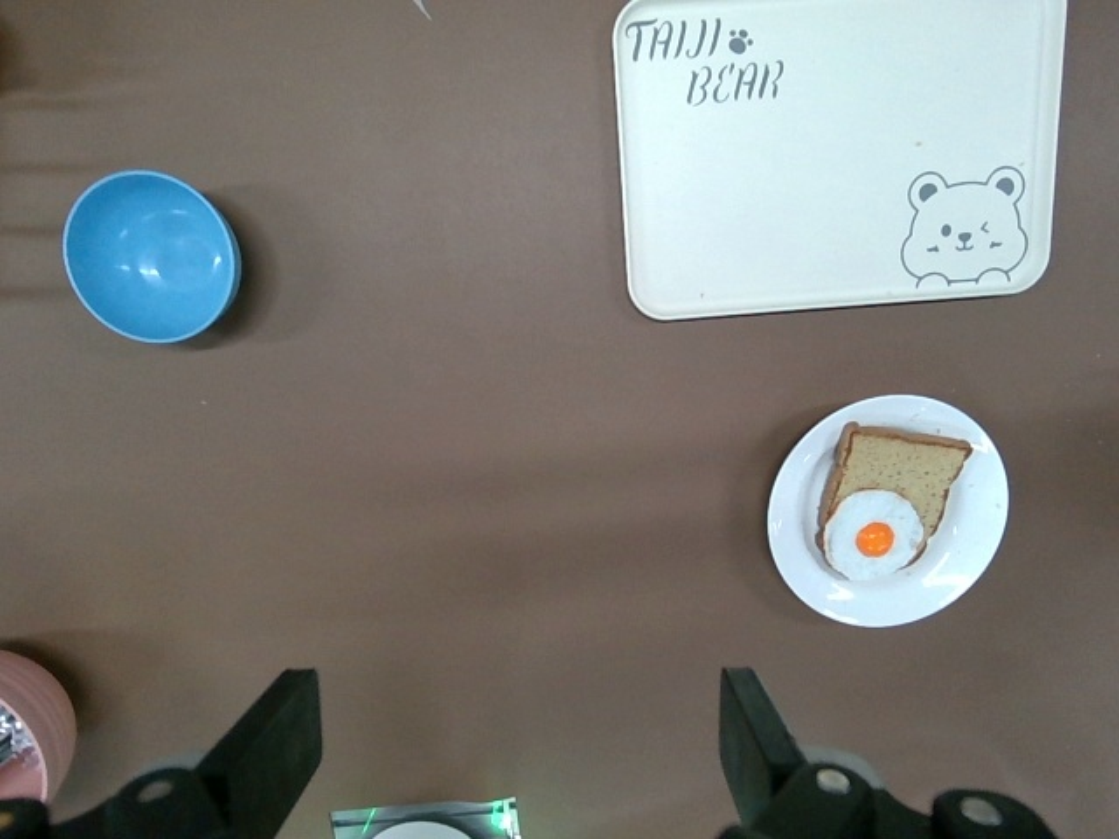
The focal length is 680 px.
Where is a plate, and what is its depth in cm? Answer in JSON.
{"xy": [962, 549], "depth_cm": 62.6}
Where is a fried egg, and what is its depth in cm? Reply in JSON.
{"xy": [876, 532], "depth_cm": 61.5}
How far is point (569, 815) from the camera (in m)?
0.70
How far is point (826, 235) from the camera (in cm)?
59.3
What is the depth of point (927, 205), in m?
0.59
